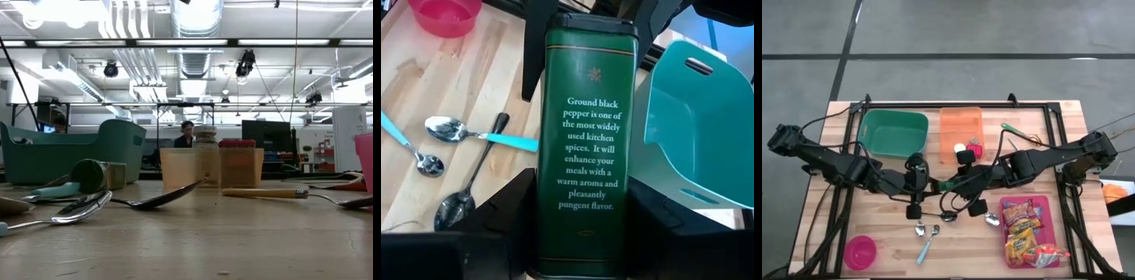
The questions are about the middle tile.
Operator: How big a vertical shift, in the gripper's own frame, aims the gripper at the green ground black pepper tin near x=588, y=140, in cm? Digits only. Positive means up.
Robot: 2.9
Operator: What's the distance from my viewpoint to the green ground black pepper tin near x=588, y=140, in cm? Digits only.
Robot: 7.5
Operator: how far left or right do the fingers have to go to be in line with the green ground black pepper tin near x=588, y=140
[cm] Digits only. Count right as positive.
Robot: 0.1
